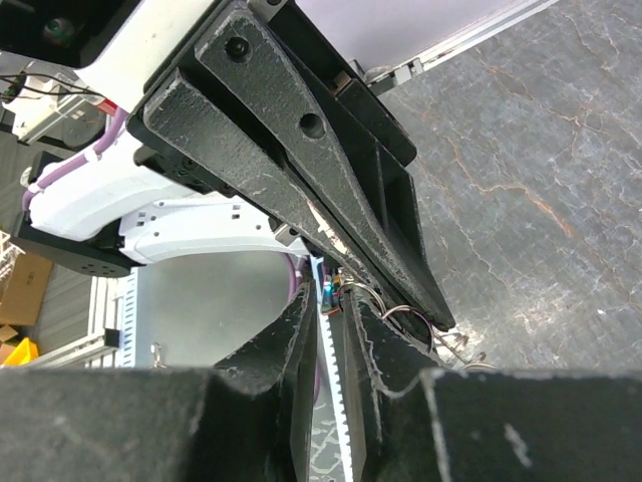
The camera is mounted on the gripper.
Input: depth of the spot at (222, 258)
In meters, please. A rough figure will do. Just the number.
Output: 0.66
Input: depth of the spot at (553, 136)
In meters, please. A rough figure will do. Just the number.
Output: 0.47
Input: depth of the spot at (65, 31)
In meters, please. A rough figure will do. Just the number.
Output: 0.13
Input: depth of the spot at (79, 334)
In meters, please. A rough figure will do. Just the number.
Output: 2.11
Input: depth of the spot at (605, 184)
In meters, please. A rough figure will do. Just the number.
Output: 0.43
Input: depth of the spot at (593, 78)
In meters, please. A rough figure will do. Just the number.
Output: 0.47
